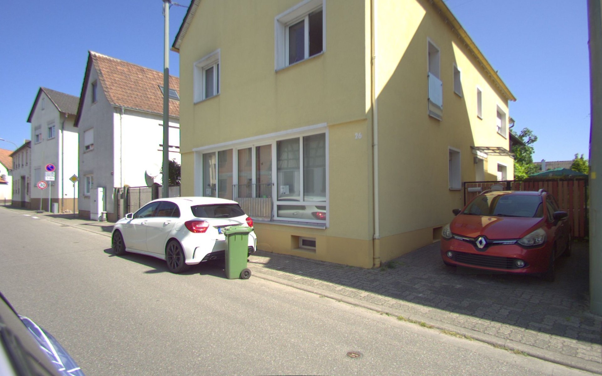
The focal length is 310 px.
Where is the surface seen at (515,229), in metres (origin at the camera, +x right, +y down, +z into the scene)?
(3.50, 0.67, 5.00)

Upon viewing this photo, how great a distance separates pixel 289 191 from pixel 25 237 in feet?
32.1

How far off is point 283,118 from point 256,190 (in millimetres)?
2195

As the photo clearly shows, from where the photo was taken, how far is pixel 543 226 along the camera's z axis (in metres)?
4.94

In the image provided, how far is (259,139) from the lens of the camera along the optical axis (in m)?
8.36

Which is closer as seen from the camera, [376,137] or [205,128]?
[376,137]

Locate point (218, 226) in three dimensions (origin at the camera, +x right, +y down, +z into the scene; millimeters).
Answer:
(-1532, 749, 6129)

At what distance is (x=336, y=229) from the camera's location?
257 inches

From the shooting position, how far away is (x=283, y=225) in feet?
24.9

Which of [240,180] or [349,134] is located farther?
[240,180]

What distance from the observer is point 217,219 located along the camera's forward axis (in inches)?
240

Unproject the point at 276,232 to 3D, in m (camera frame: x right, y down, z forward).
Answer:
(-0.49, 1.09, 7.71)

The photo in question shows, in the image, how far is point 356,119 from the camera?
6.20 m

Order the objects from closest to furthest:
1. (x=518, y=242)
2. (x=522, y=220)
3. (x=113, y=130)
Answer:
(x=518, y=242), (x=522, y=220), (x=113, y=130)

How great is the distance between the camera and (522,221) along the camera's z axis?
17.1 ft

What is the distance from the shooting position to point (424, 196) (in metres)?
7.99

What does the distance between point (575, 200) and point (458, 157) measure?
3203mm

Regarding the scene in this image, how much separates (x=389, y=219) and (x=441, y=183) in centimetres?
343

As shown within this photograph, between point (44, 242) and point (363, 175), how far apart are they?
984 centimetres

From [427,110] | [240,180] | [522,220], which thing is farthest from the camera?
[240,180]

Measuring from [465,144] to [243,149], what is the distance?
7.54m

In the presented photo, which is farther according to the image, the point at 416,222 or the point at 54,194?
the point at 54,194

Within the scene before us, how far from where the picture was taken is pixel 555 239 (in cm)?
495
